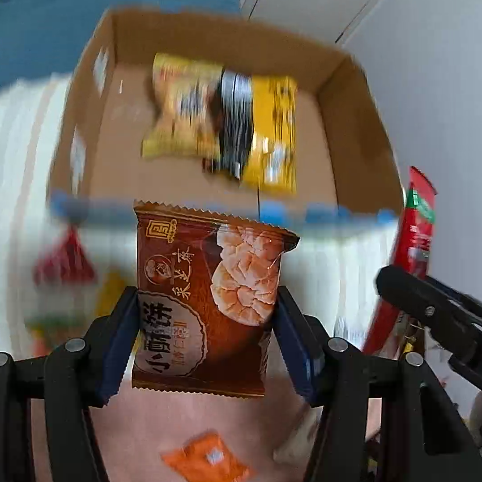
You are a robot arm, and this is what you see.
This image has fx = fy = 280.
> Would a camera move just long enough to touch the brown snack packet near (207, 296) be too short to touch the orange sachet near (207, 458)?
yes
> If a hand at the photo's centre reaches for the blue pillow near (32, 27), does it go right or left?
left
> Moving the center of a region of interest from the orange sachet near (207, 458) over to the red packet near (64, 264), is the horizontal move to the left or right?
left
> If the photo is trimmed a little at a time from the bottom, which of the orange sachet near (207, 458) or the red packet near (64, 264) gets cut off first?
the orange sachet
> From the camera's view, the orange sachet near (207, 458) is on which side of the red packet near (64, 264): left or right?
right
